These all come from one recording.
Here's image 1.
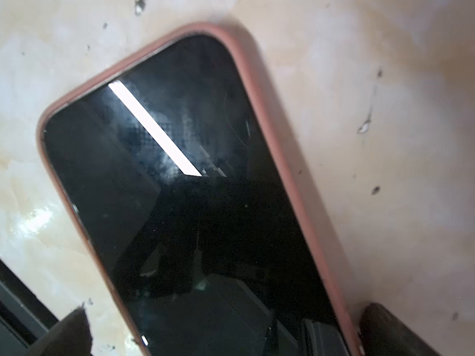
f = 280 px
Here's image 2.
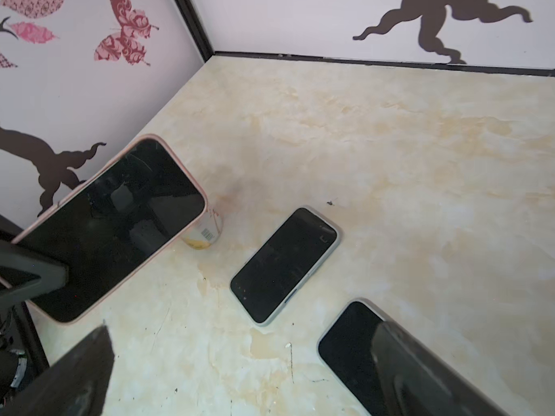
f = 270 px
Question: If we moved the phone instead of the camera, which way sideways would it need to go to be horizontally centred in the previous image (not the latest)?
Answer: right

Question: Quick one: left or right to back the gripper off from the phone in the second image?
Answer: right

